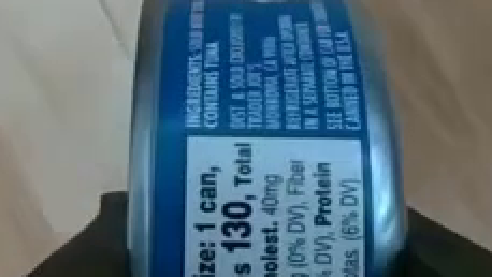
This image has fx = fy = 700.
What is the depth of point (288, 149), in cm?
8.7
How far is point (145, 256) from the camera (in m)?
0.082
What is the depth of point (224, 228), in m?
0.084
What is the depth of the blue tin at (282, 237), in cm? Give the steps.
True span ≈ 3.3 cm
Edge pixels: (129, 237), (402, 237)
Span in the image = 402 − 129 = 273 px
Depth = focal length × true span / span in the image = 700 × 3.3 / 273 = 8.5 cm
